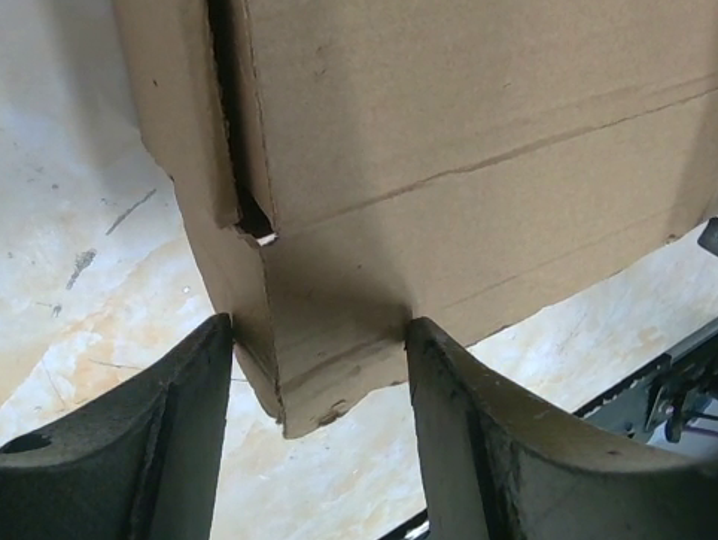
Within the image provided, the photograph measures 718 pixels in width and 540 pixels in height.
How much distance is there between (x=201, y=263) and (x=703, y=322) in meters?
0.495

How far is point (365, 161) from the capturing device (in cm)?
11.3

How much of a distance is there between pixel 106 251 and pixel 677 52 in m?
0.169

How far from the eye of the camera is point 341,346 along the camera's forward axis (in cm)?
13.6

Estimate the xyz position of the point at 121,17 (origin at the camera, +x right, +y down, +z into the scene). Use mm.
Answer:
(-56, -60, 132)

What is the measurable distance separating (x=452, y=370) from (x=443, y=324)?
0.051m

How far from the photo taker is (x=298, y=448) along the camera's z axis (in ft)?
0.911

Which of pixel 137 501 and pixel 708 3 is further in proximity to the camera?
pixel 708 3

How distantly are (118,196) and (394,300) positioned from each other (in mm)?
87

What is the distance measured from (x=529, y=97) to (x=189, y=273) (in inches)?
4.73

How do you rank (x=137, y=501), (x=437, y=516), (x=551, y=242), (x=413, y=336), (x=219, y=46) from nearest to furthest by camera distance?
(x=137, y=501) < (x=219, y=46) < (x=437, y=516) < (x=413, y=336) < (x=551, y=242)

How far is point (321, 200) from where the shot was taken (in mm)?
111

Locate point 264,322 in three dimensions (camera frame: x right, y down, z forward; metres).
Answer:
(-0.020, 0.011, 0.123)

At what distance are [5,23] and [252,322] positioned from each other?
0.091 metres

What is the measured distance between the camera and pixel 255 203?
0.112 m

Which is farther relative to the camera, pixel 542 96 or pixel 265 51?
pixel 542 96

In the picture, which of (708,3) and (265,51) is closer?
(265,51)

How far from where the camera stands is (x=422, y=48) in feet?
0.352

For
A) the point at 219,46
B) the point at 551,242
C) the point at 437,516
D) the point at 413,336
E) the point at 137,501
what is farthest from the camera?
the point at 551,242

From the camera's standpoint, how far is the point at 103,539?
0.063m

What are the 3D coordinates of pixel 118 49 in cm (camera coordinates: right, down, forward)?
(-6.3, -5.7, 14.6)

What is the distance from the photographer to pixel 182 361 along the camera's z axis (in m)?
0.109

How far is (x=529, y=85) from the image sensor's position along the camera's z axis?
129 millimetres
